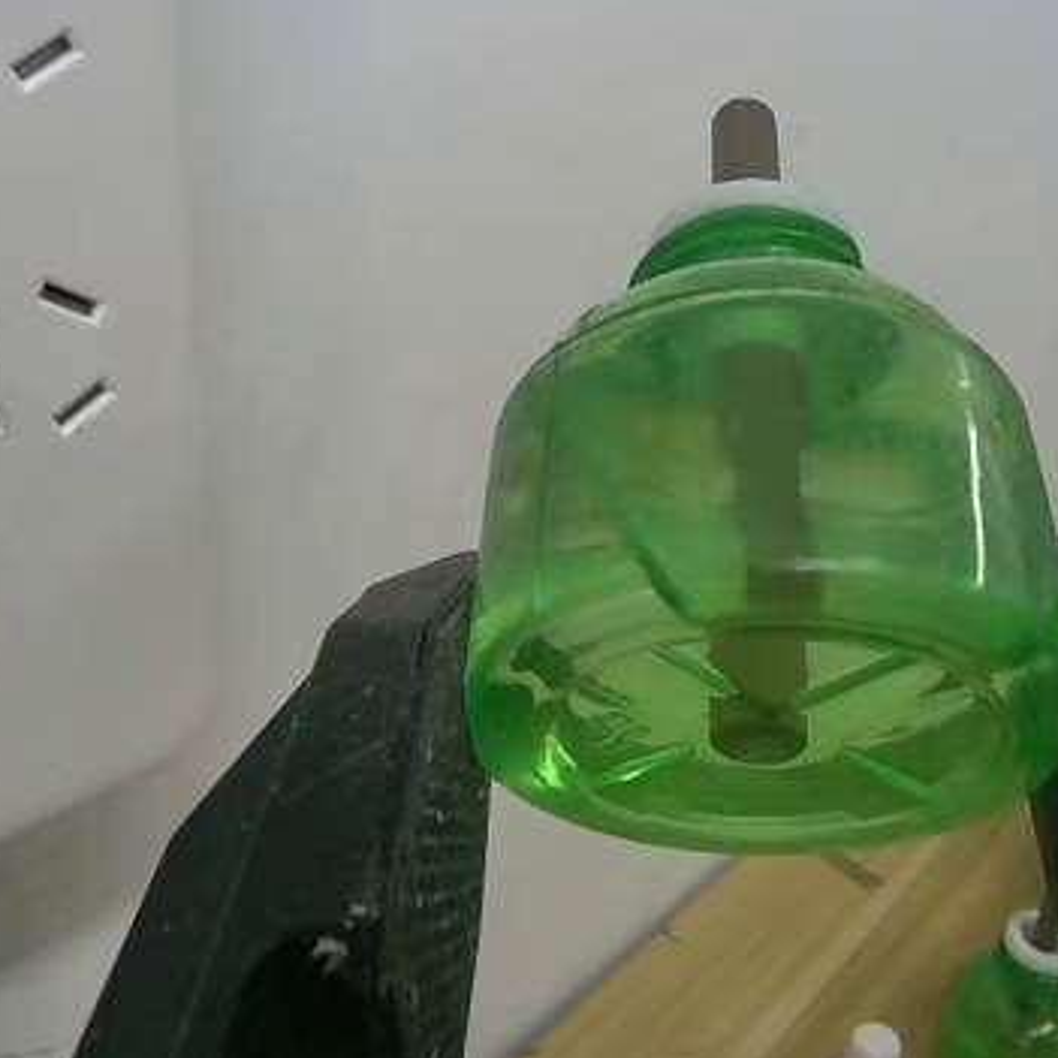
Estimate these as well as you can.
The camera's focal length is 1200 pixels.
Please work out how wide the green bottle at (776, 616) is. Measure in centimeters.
Around 3.9 cm
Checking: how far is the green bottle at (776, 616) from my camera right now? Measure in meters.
Around 0.070 m
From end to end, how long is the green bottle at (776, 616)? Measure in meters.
Around 0.055 m
